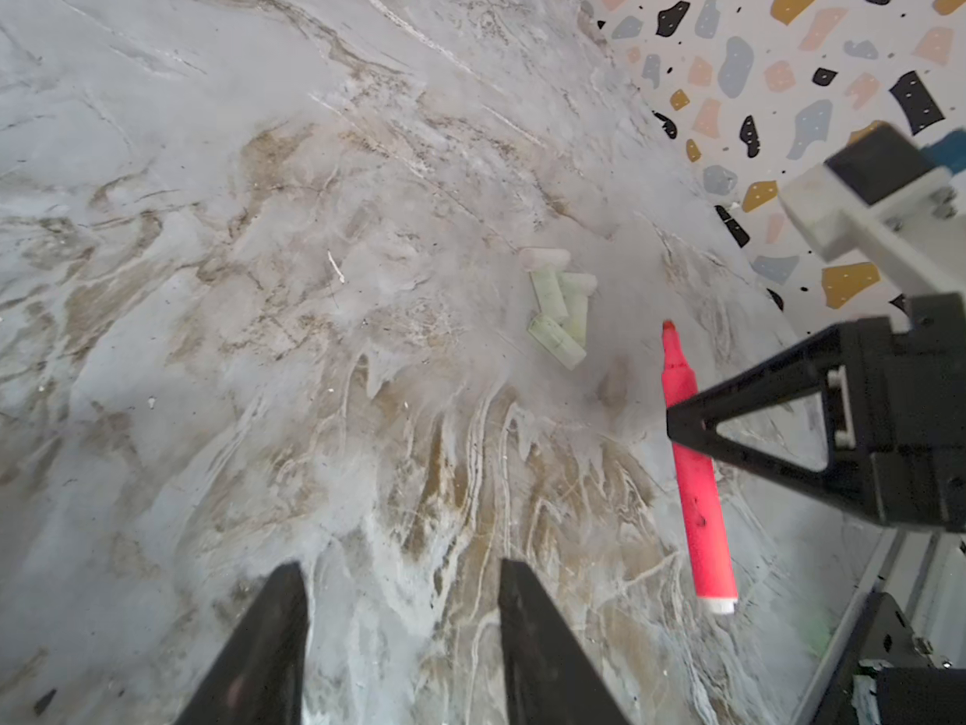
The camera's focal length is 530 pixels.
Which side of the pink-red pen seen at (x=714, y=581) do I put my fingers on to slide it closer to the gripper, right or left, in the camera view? right
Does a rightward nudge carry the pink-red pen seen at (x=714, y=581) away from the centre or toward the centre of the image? away from the centre
